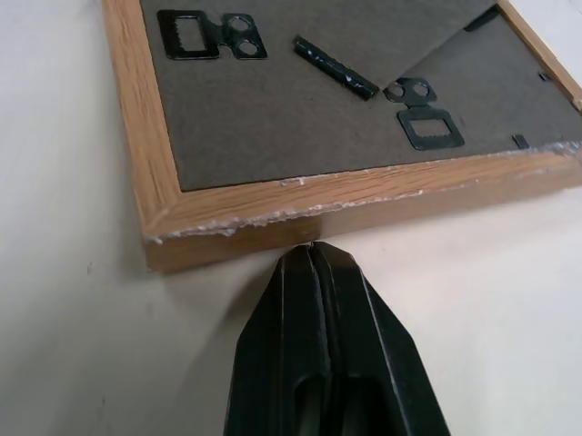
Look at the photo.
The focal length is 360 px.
- What is the depth value of pixel x=208, y=279?
- The distance between the camera and pixel x=208, y=279 comes out to 9.8 centimetres.
- Pixel x=491, y=177 is how far from the camera?
- The image puts pixel x=491, y=177 at a depth of 11.2 centimetres.
- Give me the depth of pixel x=85, y=295.
- Relative to the camera, pixel x=85, y=295 sits at a depth of 9.0 centimetres.
- Q: distance between pixel x=118, y=161 and pixel x=347, y=100?
- The Euclidean distance from pixel x=118, y=161 to pixel x=347, y=100 measures 7.1 centimetres.
